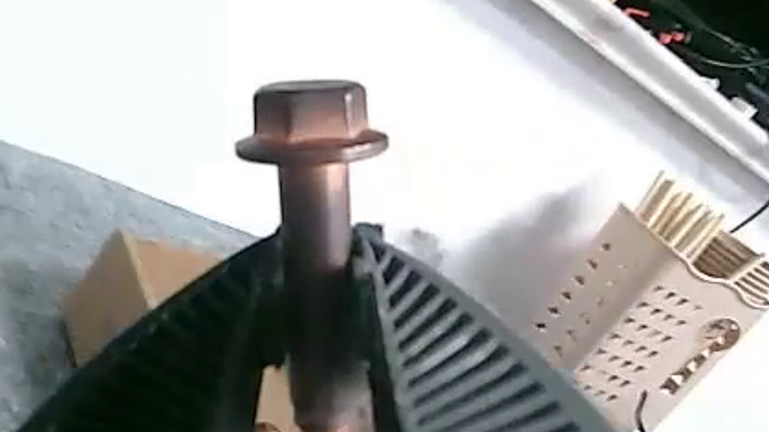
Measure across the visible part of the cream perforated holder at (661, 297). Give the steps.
Real size: about 13.5 cm
Edge pixels: (590, 245), (713, 363)
Size in the image = sqrt((713 - 590)^2 + (363 - 245)^2) = 170 px
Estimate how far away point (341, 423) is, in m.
0.110
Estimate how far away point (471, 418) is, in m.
0.086
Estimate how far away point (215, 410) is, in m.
0.094
